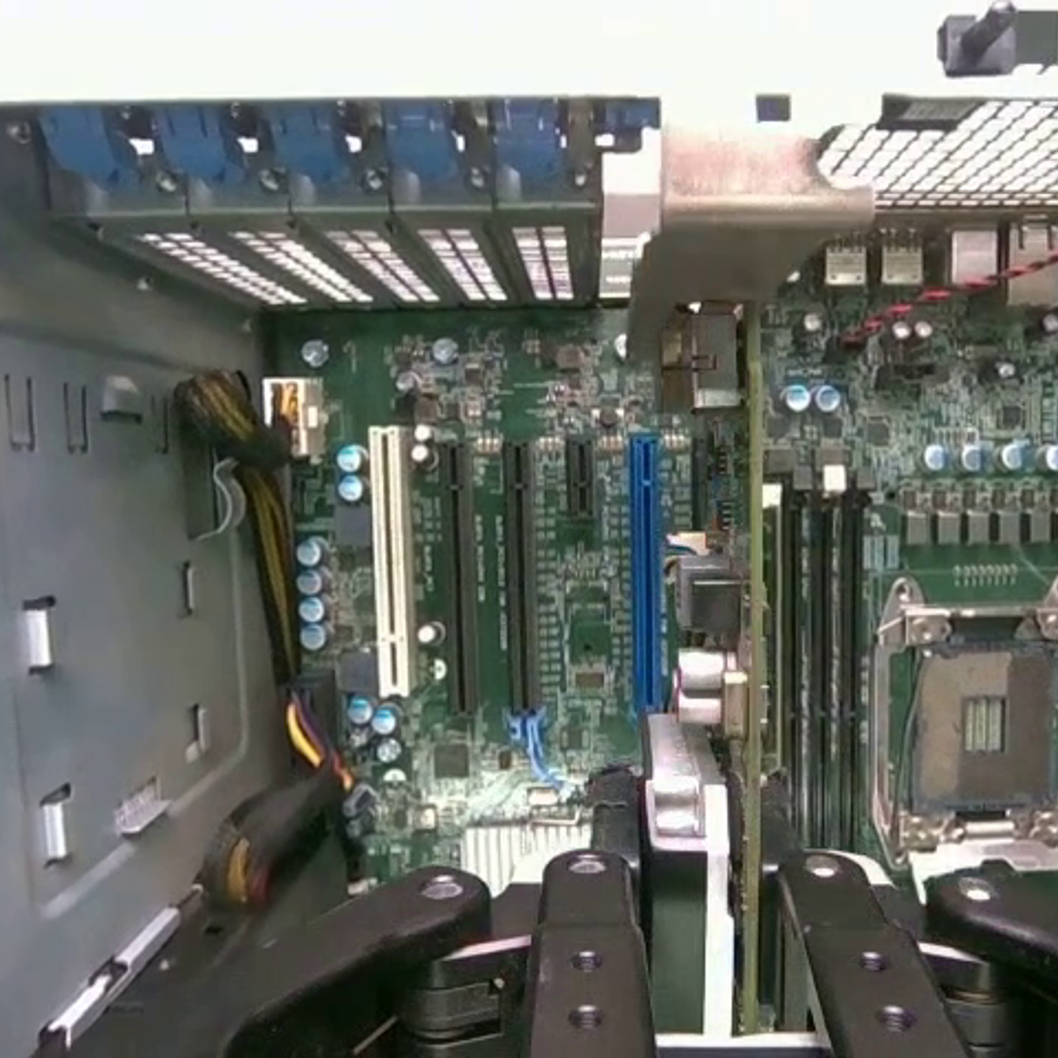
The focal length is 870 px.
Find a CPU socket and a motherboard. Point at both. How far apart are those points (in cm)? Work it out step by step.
CPU socket: at (984, 730), depth: about 29.8 cm
Motherboard: at (571, 638), depth: about 29.0 cm
Gap in the image plane: about 14.5 cm
Depth gap = 29.8 - 29.0 = 0.8 cm
Distance = sqrt(gap in the image plane^2 + depth gap^2) = sqrt(14.5^2 + 0.8^2) = 14.5 cm
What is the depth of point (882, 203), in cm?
24.4
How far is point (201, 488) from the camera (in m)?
0.232
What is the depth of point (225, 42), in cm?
12.8
